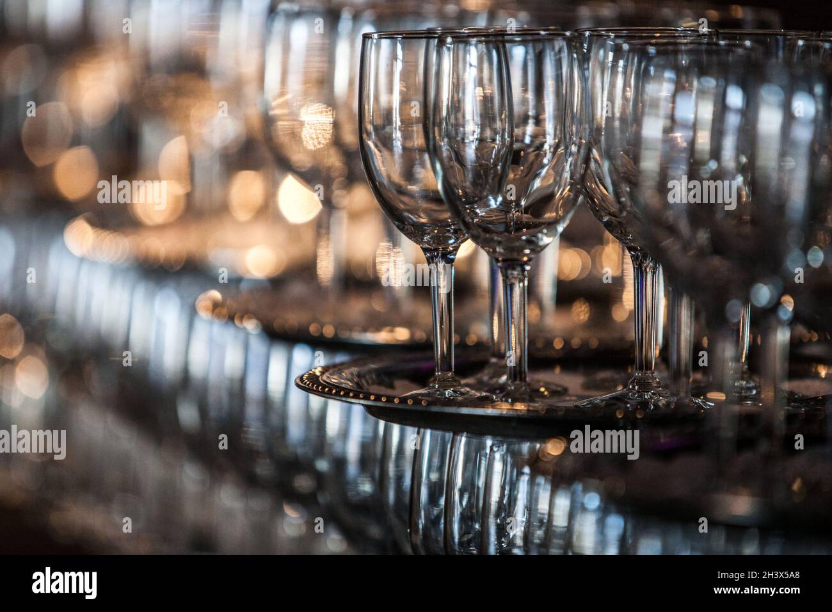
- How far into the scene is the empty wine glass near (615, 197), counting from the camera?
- Maybe 0.736 metres.
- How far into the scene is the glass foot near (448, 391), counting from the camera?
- Maybe 0.854 metres.
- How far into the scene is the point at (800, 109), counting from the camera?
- Maybe 0.651 metres.
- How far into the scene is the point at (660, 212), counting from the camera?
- Maybe 0.695 metres.
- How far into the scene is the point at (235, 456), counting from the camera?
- Maybe 1.011 metres.
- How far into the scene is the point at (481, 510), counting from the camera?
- Maybe 0.801 metres.
